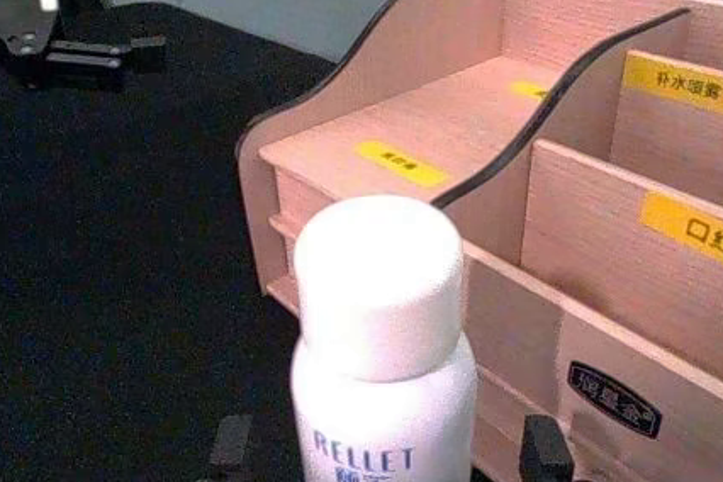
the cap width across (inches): 1.4
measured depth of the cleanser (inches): 5.5
